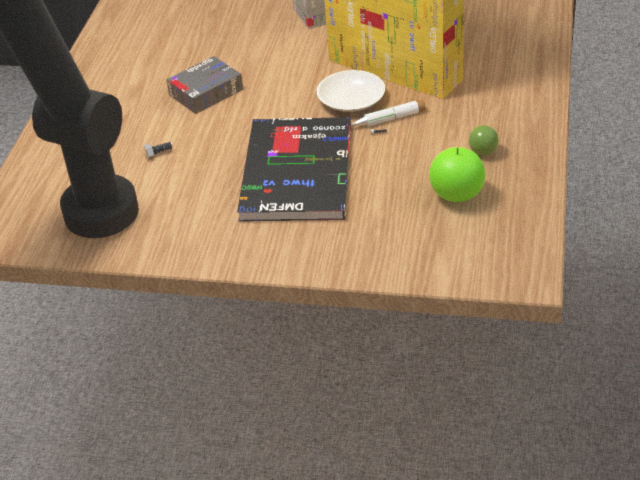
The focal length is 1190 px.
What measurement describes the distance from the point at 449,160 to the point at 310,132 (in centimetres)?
23.0

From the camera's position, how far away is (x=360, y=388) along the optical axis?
2238 millimetres

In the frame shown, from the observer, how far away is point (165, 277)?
1.454 meters

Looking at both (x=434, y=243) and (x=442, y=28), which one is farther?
(x=442, y=28)

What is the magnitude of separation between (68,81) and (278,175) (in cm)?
32.0

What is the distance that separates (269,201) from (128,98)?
0.348 m

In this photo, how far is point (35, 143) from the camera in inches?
66.03

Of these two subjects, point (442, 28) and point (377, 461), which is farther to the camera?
point (377, 461)

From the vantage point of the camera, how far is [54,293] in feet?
8.170

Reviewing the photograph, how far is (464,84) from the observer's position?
5.619 ft

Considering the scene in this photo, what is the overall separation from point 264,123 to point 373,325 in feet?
2.635

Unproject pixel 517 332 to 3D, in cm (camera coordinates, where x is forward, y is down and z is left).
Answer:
(231.8, 17.9, -38.3)

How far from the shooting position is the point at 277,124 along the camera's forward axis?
164.5 cm

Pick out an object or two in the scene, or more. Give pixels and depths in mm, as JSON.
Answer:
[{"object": "box", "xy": [204, 84], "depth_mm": 1707}, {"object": "bolt", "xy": [156, 149], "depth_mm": 1628}]

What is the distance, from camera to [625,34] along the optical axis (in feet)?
10.074

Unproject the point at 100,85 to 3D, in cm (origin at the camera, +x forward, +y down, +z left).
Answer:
(177.5, -23.0, 32.6)

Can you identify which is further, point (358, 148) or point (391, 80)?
point (391, 80)

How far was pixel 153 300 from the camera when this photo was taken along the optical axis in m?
2.454
